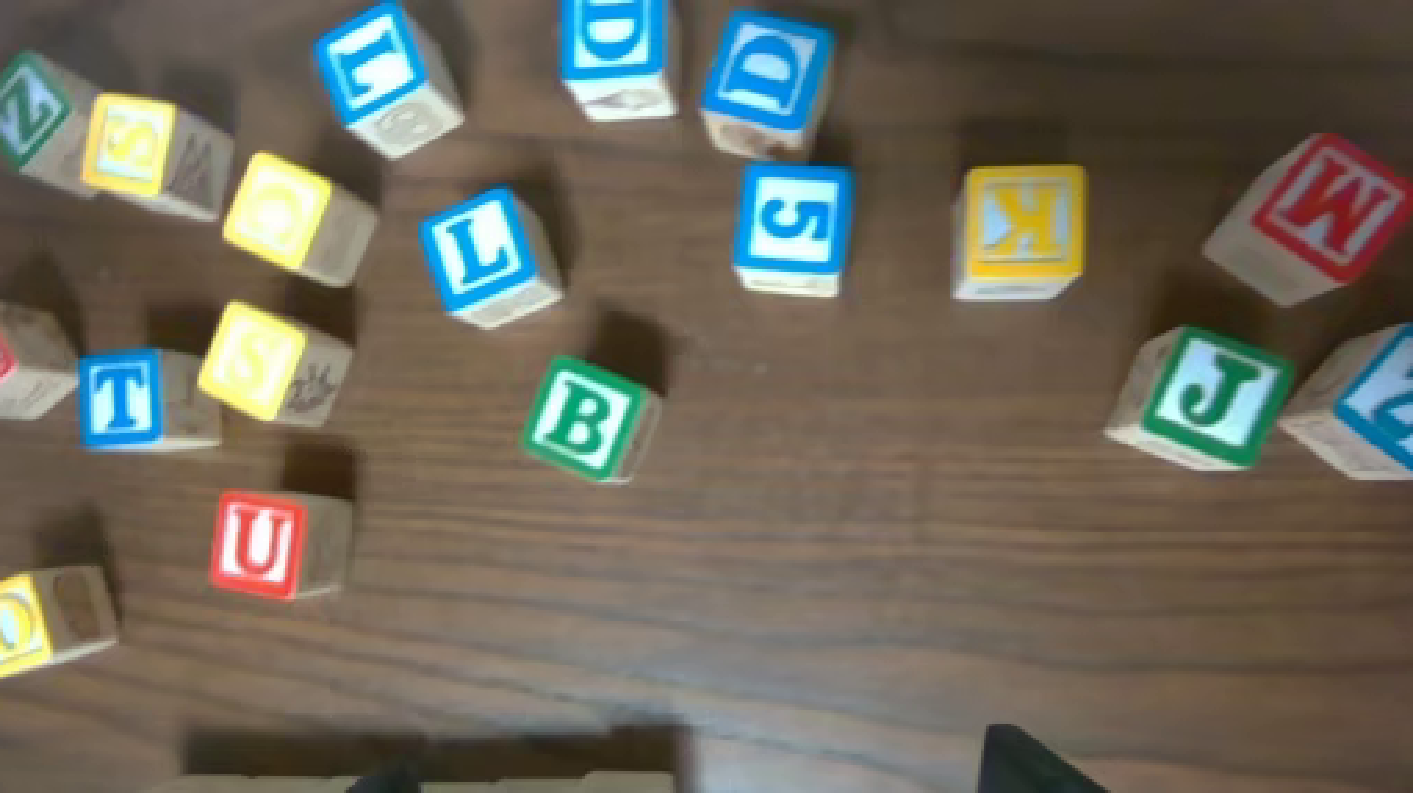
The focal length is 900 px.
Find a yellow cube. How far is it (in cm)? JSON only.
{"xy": [300, 223], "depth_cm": 27.9}
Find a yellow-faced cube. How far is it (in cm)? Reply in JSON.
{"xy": [1020, 209], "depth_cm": 24.1}
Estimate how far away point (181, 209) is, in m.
0.305
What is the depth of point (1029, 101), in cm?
27.0
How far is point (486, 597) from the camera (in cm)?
30.0
